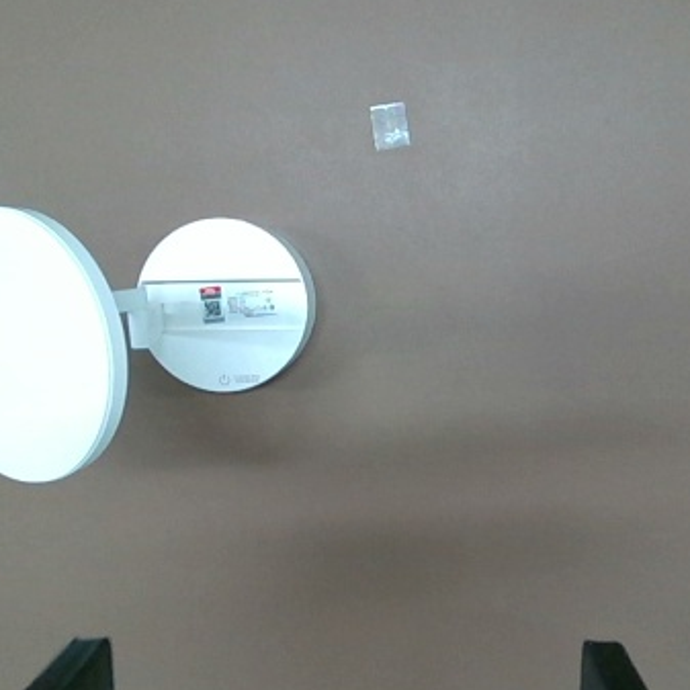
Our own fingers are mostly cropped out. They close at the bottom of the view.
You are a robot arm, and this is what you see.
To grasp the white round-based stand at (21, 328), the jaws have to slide left.
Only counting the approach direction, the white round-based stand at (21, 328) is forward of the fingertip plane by 6.6 in.
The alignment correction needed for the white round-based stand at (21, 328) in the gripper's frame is 5.7 in left and 2.4 in up.
